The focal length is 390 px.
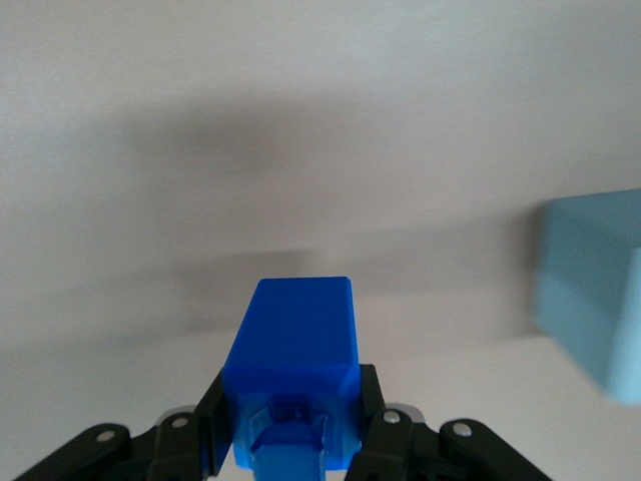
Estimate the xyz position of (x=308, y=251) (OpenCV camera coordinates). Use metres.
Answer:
(-0.011, 0.007, 0.258)

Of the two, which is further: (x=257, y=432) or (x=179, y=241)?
(x=179, y=241)

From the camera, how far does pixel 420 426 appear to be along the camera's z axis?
10.4 cm

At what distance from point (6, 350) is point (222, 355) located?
15.8 cm

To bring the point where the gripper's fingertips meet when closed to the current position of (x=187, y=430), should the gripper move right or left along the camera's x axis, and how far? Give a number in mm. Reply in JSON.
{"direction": "left", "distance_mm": 27}

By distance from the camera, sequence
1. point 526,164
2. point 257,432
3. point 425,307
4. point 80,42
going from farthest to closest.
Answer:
point 425,307 → point 526,164 → point 80,42 → point 257,432

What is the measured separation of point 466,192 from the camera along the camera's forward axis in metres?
0.25

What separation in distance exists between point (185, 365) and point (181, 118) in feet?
0.59

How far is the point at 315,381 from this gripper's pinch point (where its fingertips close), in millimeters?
31

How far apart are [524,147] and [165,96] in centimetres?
21.7

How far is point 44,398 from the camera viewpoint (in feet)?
0.97

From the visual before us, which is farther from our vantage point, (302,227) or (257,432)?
(302,227)

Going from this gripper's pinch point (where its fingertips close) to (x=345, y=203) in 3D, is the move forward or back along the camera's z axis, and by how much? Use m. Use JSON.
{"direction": "forward", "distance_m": 0.092}

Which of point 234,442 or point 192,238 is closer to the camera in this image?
point 234,442

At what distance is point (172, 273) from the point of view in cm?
26.1

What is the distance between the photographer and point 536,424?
1.056 ft

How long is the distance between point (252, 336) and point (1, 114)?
0.684 ft

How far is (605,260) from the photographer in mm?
194

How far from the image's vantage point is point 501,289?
272mm

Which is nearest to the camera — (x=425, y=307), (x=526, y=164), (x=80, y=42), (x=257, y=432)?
(x=257, y=432)

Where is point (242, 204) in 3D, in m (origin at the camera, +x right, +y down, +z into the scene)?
(-0.052, -0.023, 0.246)

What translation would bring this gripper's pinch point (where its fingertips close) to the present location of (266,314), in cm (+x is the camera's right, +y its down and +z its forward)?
(-1.5, -2.3, 0.6)

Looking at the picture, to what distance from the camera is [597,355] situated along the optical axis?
206 millimetres

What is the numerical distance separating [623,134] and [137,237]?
0.31 m

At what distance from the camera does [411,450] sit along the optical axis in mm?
94

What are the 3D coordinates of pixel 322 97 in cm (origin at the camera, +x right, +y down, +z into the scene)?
(-0.2, -8.3, 22.3)

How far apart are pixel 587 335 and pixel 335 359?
165mm
